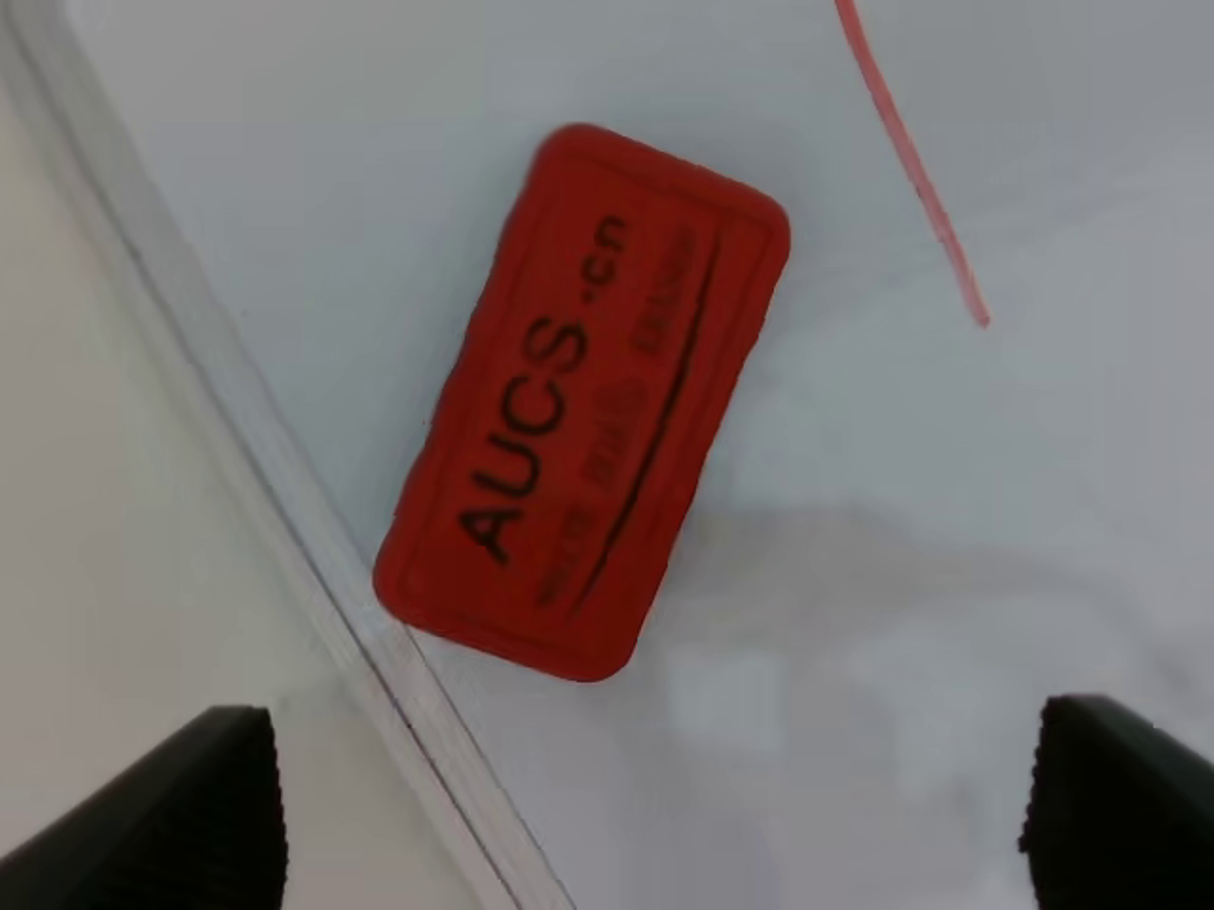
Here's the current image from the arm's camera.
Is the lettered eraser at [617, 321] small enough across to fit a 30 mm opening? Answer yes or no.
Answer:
No
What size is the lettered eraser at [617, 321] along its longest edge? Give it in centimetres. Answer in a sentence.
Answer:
End to end, the lettered eraser at [617, 321] spans about 10.2 cm.
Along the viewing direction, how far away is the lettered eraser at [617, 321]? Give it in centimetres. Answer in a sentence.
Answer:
Along the camera's viewing axis, the lettered eraser at [617, 321] is 22.0 cm out.
